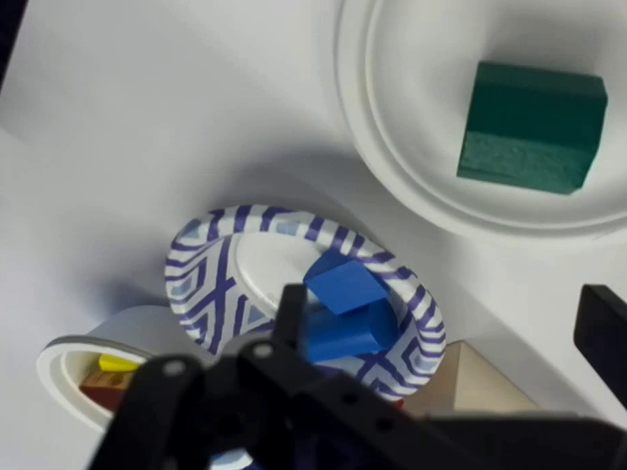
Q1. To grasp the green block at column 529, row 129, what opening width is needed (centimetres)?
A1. I'd put it at 4.2 cm.

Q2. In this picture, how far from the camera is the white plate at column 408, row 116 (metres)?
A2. Approximately 0.196 m.

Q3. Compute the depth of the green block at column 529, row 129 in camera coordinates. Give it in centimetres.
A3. I'd say 16.2 cm.

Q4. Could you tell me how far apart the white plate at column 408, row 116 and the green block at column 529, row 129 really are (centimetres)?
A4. It's about 5.1 cm.

